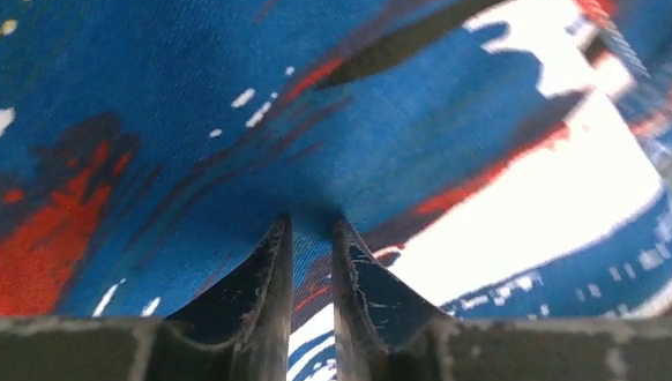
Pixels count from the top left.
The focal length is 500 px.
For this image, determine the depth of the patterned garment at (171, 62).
approximately 3.9 inches
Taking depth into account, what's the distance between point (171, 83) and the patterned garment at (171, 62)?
approximately 0.2 inches
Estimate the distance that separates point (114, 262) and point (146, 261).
approximately 0.3 inches
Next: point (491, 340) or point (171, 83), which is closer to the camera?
point (491, 340)
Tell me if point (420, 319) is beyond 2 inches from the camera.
yes
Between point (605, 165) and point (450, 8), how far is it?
approximately 2.4 inches
